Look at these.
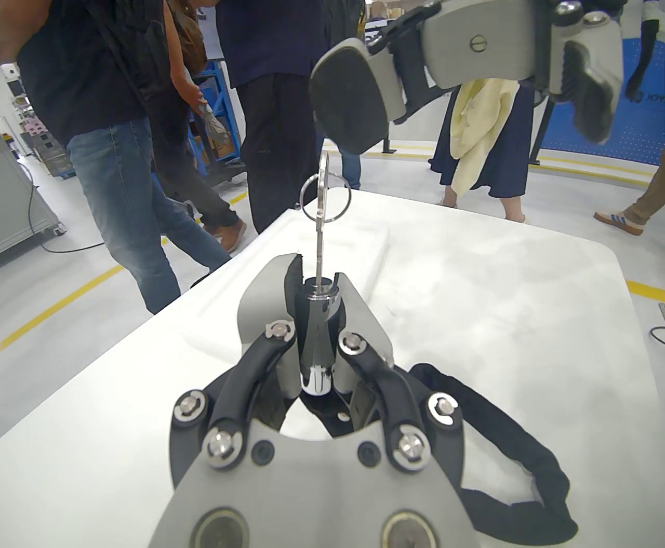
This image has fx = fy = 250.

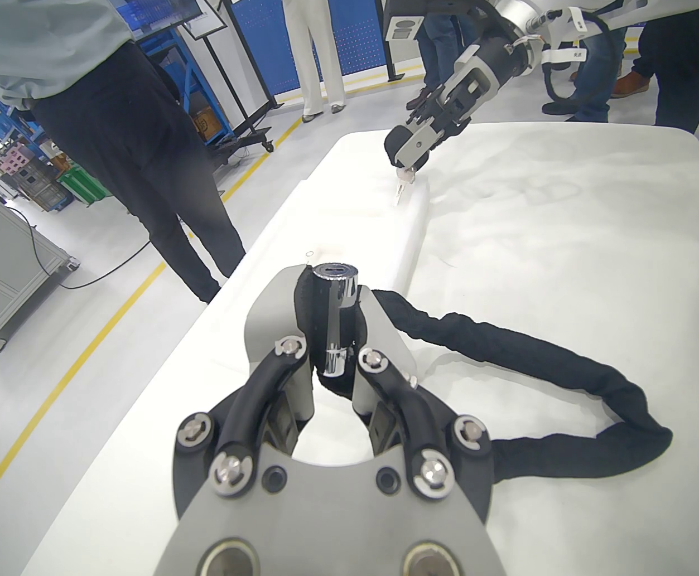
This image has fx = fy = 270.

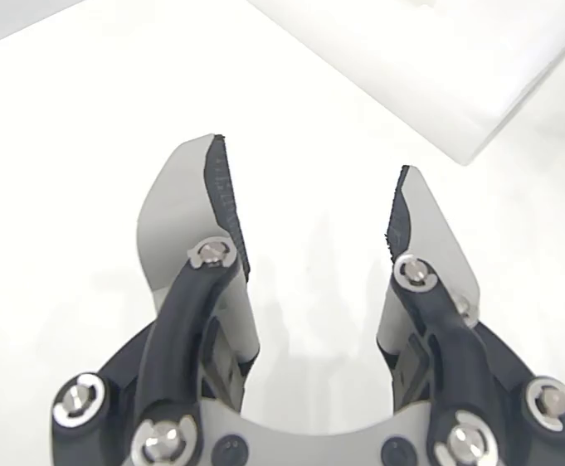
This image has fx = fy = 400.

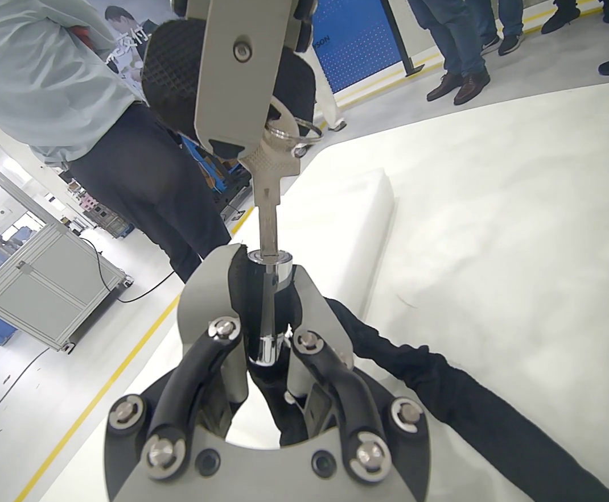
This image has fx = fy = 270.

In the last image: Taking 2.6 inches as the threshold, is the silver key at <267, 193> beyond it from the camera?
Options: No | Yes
Yes
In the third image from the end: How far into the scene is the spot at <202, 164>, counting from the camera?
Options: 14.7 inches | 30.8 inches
30.8 inches
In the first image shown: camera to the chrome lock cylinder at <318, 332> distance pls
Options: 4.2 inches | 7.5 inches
4.2 inches
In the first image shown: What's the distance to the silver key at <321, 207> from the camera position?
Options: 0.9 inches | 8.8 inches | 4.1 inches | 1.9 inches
4.1 inches
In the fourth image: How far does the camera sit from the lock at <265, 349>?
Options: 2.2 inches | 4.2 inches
4.2 inches
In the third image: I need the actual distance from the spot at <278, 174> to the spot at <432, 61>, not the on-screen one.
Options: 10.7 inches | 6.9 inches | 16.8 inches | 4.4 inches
4.4 inches
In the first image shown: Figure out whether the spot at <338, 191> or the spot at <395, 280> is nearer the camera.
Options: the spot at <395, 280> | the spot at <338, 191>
the spot at <395, 280>
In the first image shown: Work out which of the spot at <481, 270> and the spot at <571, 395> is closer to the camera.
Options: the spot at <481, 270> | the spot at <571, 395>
the spot at <571, 395>
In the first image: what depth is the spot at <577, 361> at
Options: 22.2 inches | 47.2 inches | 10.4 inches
10.4 inches
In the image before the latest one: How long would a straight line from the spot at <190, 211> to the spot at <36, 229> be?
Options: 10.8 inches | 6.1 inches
6.1 inches
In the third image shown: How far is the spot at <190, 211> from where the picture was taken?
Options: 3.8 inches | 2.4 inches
3.8 inches
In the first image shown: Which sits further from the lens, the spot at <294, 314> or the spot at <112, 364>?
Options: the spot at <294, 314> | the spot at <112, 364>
the spot at <112, 364>
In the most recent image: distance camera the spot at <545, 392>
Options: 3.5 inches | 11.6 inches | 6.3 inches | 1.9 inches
6.3 inches
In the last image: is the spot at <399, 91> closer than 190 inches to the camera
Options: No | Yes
Yes
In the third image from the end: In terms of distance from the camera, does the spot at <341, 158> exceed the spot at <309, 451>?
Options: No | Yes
Yes
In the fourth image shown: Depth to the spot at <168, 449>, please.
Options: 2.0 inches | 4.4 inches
2.0 inches
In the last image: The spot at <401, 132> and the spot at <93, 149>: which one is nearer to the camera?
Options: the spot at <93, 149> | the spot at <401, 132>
the spot at <401, 132>
